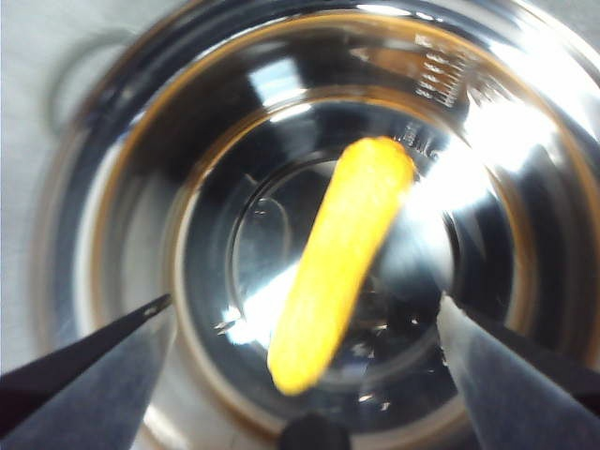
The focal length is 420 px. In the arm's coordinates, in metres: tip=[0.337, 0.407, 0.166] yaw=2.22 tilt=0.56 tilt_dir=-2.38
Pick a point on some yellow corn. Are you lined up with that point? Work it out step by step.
Yellow corn: pixel (339, 257)
Going straight down, the gripper lands at: (315, 305)
Error right in the image ≈ 0.011 m
Error up in the image ≈ 0.023 m
Image right, in the arm's axes = (cos(yaw), sin(yaw)) = (cos(2.22), sin(2.22)) = (-0.605, 0.797)
Image up, in the arm's axes = (-sin(yaw), cos(yaw)) = (-0.797, -0.605)
Move = error right · image right + error up · image up = 0.011 · (-0.605, 0.797) + 0.023 · (-0.797, -0.605) = (-0.025, -0.005) m
New position = tip + move = (0.337, 0.407) + (-0.025, -0.005) = (0.312, 0.402) m
Length of the move = √((-0.025)² + (-0.005)²) = 0.025 m
Lined up (within 0.02 m)? 0.025 ≥ 0.02, so no
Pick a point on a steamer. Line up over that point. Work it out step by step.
Steamer: pixel (112, 188)
Going straight down, the gripper lands at: (315, 305)
Error right in the image ≈ -0.090 m
Error up in the image ≈ 0.049 m
Image right, in the arm's axes = (cos(yaw), sin(yaw)) = (cos(2.22), sin(2.22)) = (-0.605, 0.797)
Image up, in the arm's axes = (-sin(yaw), cos(yaw)) = (-0.797, -0.605)
Move = error right · image right + error up · image up = -0.090 · (-0.605, 0.797) + 0.049 · (-0.797, -0.605) = (0.015, -0.101) m
New position = tip + move = (0.337, 0.407) + (0.015, -0.101) = (0.352, 0.306) m
Length of the move = √(0.015² + (-0.101)²) = 0.102 m
Already lined up (within 0.02 m)? 0.102 ≥ 0.02, so no
